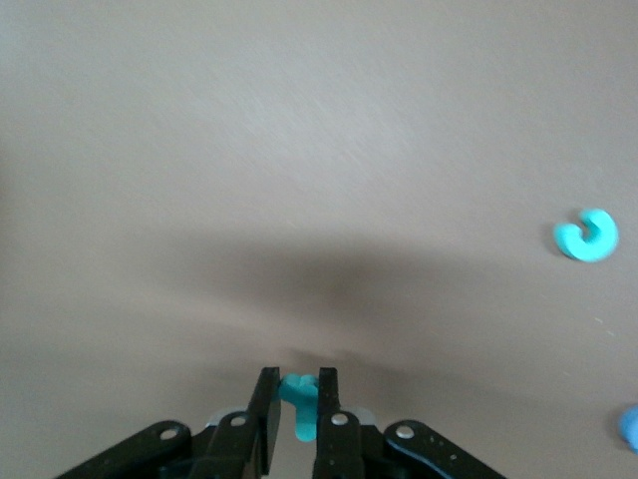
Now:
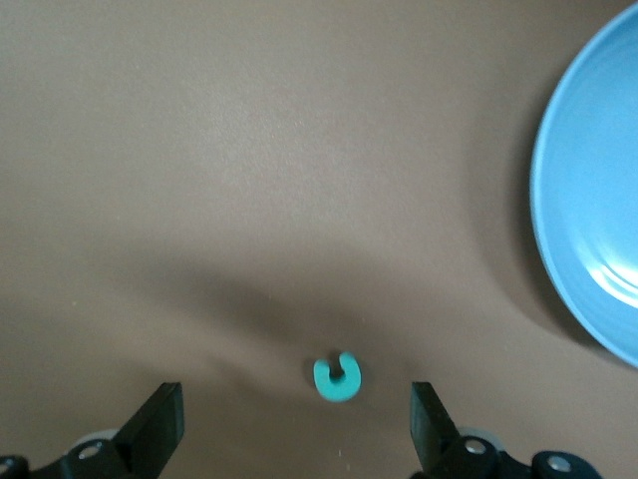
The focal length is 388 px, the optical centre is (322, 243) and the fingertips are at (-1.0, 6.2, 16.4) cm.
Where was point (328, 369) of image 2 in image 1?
[576, 229]
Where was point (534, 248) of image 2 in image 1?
out of view
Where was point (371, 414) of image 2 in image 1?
[631, 267]
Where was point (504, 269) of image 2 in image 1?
out of view
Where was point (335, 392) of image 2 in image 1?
[592, 251]
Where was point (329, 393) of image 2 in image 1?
[585, 253]
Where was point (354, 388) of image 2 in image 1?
[612, 242]
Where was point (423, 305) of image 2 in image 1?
out of view
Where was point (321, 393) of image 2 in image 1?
[576, 255]
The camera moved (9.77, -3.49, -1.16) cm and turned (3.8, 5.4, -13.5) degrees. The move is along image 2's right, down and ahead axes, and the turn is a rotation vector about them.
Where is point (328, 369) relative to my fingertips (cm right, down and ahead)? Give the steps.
In image 1: (576, 229)
Lens distortion: small
With the camera's turn undone = (576, 229) rotated by (-3.8, -5.4, 13.5) degrees = (522, 307)
Shift in x = 522 - 328 = 194 px
Pixels from centre = 522 - 322 = 200 px
Depth = (focal length * move right - pixels from centre * move ahead) / shift = (388 * 9.77 - 200 * (-1.16)) / 194 = (3790.76 - (-232)) / 194 = 4022.76 / 194 = 20.7 cm
Right of the camera = (x - centre x) * depth / focal length = (328 - 322) * 20.7 / 388 = 0.3 cm
Down from the camera = (y - centre y) * depth / focal length = (369 - 243) * 20.7 / 388 = 6.7 cm
Offset = (right, down, depth) - fingertips = (0.3, 6.7, 20.7) - (-1.0, 6.2, 16.4) = (1.3, 0.5, 4.3) cm
Is that point where the fingertips would close? no
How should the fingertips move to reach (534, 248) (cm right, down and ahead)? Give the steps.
In image 1: out of view, so can't triangulate
Depth: about 21.3 cm
Right of the camera: about 11.8 cm
Down from the camera: about 0.3 cm
Offset = (right, down, depth) - fingertips = (11.8, 0.3, 21.3) - (-1.0, 6.2, 16.4) = (12.8, -5.9, 4.9) cm
Is that point where the fingertips would close? no
